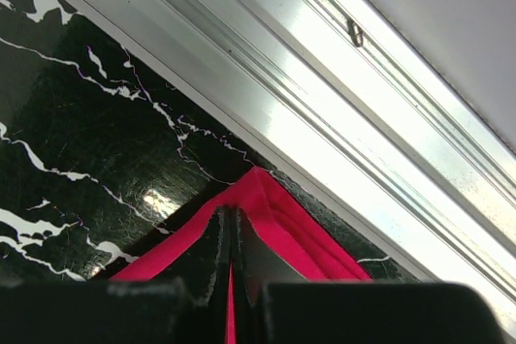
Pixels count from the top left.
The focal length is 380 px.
The gripper must shift which way to line up with the red cloth located at (281, 221), left or right?
right
